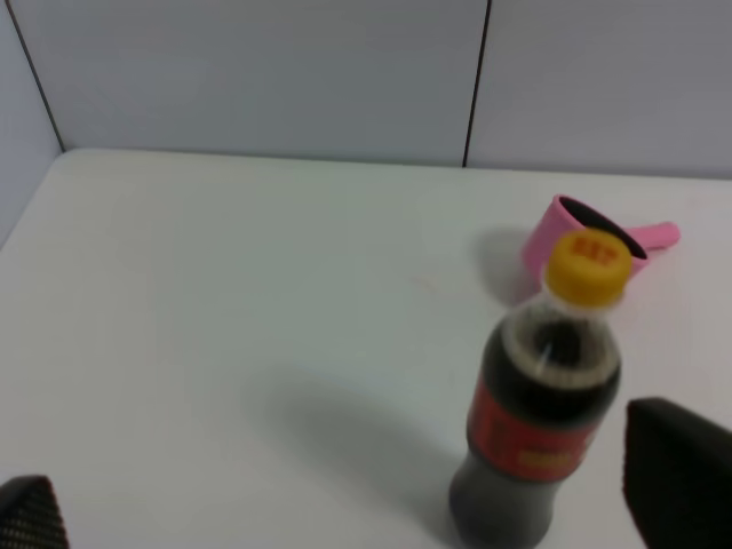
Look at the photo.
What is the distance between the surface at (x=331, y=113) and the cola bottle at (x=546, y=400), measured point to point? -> 440 millimetres
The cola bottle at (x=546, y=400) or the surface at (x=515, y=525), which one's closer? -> the cola bottle at (x=546, y=400)
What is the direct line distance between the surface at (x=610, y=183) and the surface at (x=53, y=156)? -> 542 millimetres
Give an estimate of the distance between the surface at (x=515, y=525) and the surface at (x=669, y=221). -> 382 millimetres
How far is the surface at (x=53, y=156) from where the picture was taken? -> 676 millimetres
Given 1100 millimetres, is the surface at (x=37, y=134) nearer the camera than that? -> yes
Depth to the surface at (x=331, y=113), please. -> 668 millimetres
